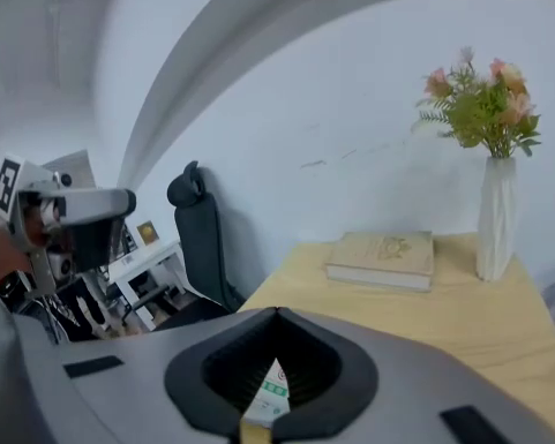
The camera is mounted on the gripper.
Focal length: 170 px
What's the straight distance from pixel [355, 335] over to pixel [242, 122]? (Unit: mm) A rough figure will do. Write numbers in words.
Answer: Six hundred forty-six millimetres.
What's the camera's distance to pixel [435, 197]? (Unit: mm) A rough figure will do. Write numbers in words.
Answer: Three hundred forty-two millimetres.
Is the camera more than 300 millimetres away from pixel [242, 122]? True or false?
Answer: True.
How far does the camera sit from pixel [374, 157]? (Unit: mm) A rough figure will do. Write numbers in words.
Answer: Three hundred ninety-two millimetres.
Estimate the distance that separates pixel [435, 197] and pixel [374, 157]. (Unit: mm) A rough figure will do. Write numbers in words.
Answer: One hundred eighty-six millimetres.
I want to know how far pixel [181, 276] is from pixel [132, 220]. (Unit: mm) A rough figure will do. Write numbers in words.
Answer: Nine hundred eighty-three millimetres.
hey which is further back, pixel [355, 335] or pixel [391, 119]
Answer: Pixel [391, 119].
